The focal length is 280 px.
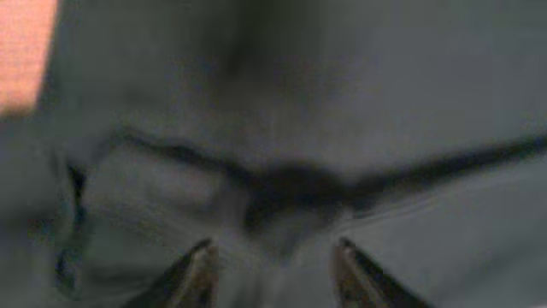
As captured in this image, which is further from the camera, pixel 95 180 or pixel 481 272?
pixel 481 272

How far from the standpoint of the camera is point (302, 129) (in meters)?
0.209

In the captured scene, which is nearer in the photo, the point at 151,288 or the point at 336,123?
the point at 151,288

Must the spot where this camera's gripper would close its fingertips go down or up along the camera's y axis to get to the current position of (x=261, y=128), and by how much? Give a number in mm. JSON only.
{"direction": "up", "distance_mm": 52}

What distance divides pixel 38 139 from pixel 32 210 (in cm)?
5.0

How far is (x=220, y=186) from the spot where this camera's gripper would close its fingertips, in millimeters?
116

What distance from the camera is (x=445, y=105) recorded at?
21.8cm

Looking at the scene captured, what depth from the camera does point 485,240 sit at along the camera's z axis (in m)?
0.227

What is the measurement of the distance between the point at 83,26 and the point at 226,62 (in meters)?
0.100

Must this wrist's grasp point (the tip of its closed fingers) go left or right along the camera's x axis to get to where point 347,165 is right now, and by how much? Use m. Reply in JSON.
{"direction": "right", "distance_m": 0.056}

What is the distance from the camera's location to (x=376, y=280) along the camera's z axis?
67 mm

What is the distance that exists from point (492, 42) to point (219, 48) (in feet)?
0.708

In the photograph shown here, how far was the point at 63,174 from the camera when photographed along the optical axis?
0.195 meters

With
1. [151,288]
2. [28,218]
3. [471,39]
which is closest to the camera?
[151,288]

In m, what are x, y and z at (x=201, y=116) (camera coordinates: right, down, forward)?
(-0.053, -0.027, 0.200)

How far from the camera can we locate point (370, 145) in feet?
0.703

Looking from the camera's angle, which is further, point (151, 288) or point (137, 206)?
point (137, 206)

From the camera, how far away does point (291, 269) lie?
21.3 centimetres

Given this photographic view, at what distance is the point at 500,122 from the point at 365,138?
115mm

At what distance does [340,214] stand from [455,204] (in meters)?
0.097

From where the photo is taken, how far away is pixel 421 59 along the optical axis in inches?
8.47

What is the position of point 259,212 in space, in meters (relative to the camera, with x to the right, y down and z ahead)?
(-0.012, 0.044, 0.208)

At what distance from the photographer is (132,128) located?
0.638 feet

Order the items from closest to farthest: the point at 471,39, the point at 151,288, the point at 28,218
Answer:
the point at 151,288
the point at 28,218
the point at 471,39

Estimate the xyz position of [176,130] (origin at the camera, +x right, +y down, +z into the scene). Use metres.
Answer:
(-0.071, -0.017, 0.198)

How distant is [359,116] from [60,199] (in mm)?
226

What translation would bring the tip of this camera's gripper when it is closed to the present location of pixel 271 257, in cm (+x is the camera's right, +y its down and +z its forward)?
(-0.2, 4.4, 11.5)
